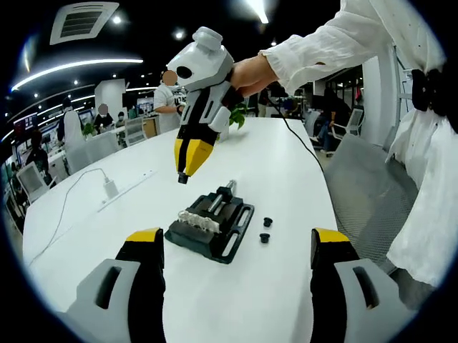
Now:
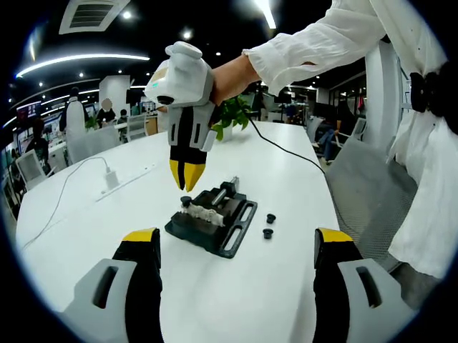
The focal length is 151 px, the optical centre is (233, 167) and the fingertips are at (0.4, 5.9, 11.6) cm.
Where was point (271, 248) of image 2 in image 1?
[268, 252]
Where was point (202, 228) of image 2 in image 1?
[199, 236]
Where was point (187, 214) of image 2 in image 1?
[184, 222]
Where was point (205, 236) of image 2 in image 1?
[202, 243]
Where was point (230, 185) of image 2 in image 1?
[226, 190]
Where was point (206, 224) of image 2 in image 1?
[202, 231]
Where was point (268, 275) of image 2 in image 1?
[265, 280]
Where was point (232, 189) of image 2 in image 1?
[228, 194]
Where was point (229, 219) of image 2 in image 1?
[226, 224]
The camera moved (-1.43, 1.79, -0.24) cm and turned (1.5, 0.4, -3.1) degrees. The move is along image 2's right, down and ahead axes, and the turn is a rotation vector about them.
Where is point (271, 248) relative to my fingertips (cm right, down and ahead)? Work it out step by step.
Match in image 1: (268, 252)
Lens distortion: too large to triangulate
Estimated depth ≈ 22.7 cm
Right of the camera ≈ 6.5 cm
Down from the camera ≈ 13.8 cm
From the fingertips = (right, down, depth) - fingertips = (6.5, 13.8, 22.7) - (0.4, 5.9, 11.6) = (6.1, 7.9, 11.1) cm
If I closed now, would that point be between the fingertips? no
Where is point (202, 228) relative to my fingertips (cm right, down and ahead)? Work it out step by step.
Match in image 1: (199, 236)
Lens distortion: too large to triangulate
Estimated depth ≈ 21.4 cm
Right of the camera ≈ -4.7 cm
Down from the camera ≈ 9.2 cm
From the fingertips = (right, down, depth) - fingertips = (-4.7, 9.2, 21.4) - (0.4, 5.9, 11.6) = (-5.1, 3.3, 9.8) cm
If I closed now, would that point be between the fingertips? no
